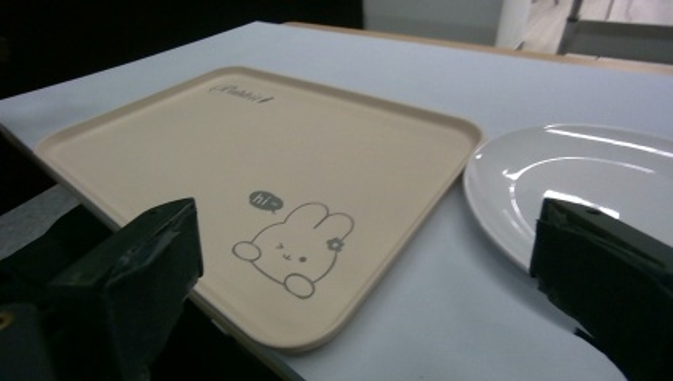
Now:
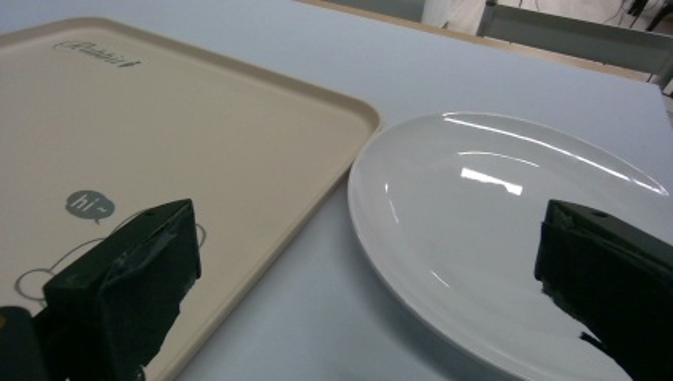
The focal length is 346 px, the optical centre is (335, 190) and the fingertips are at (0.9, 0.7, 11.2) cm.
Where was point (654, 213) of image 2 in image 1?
out of view
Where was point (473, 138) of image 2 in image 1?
[574, 146]
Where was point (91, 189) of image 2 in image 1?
[263, 190]
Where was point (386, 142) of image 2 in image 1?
[492, 151]
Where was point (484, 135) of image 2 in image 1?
[585, 143]
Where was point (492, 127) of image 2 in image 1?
[593, 136]
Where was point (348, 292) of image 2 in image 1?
[473, 265]
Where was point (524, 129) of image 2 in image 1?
[626, 136]
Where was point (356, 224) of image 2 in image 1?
[475, 212]
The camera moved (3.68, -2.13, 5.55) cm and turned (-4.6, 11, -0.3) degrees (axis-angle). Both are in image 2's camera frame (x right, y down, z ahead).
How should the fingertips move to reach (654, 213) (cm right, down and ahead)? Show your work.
In image 1: out of view, so can't triangulate
Estimated depth ≈ 21.3 cm
Right of the camera ≈ 19.8 cm
Down from the camera ≈ 1.5 cm
From the fingertips = (right, down, depth) - fingertips = (19.8, 1.5, 21.3) - (0.9, 0.7, 11.2) = (18.9, 0.8, 10.1) cm
Between the fingers? no
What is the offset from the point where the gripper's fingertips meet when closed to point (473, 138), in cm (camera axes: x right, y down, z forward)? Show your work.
In image 1: (574, 146)
Lens distortion: small, but the shift is too small to rely on once the turn is undone
Estimated depth ≈ 26.4 cm
Right of the camera = (x - centre x) · depth / focal length = (473 - 335) · 26.4 / 346 = 10.5 cm
Down from the camera = (y - centre y) · depth / focal length = (138 - 190) · 26.4 / 346 = -4.0 cm
From the fingertips = (right, down, depth) - fingertips = (10.5, -4.0, 26.4) - (0.9, 0.7, 11.2) = (9.6, -4.7, 15.2) cm
Between the fingers? no
